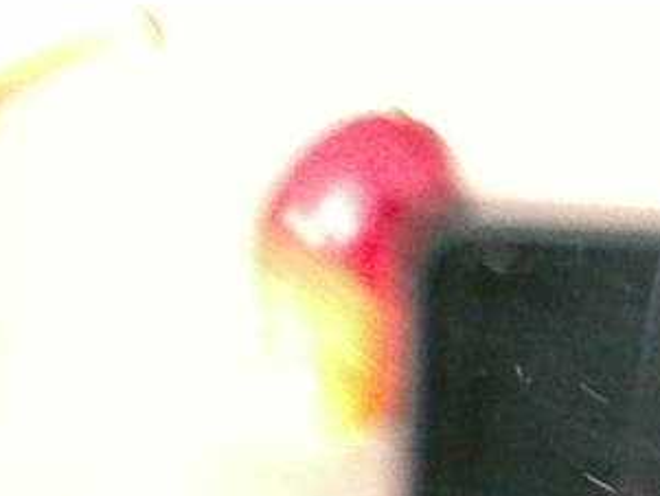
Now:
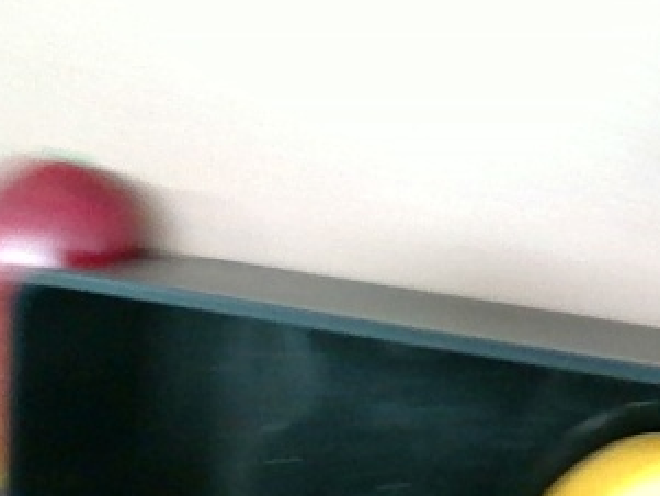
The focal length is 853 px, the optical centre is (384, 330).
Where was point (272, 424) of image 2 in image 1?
[571, 364]
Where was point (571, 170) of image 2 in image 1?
out of view
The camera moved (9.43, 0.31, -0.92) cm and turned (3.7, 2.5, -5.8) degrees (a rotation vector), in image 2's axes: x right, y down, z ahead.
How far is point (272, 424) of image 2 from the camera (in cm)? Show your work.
Same point in image 1: (571, 364)
Lens distortion: small
With the camera's turn undone = (571, 364) rotated by (-3.7, -2.5, 5.8) degrees = (526, 436)
Disparity in x = 526 - 272 = 254 px
Pixels from centre = 526 - 384 = 142 px
Depth = (focal length · move right - pixels from centre · move ahead) / disparity = (853 · 9.43 - 142 · (-0.92)) / 254 = (8043.79 - (-130.64)) / 254 = 8174.43 / 254 = 32.2 cm
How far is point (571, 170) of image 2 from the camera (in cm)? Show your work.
Same point in image 1: out of view, so can't triangulate
Depth ≈ 28.8 cm
